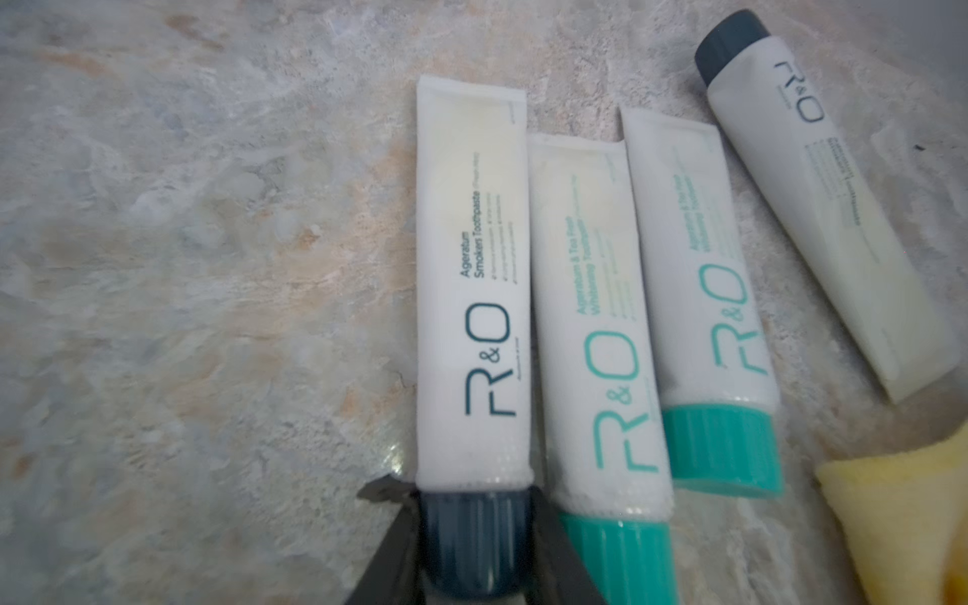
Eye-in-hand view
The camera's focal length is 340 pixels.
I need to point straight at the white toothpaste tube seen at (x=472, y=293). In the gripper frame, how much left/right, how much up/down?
Left 2 mm, then up 46 mm.
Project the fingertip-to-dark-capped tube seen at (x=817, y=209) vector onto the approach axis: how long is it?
84 mm.
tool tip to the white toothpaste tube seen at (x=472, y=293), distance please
53 mm.
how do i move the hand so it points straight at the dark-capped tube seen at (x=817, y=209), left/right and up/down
Right 146 mm, then up 56 mm.
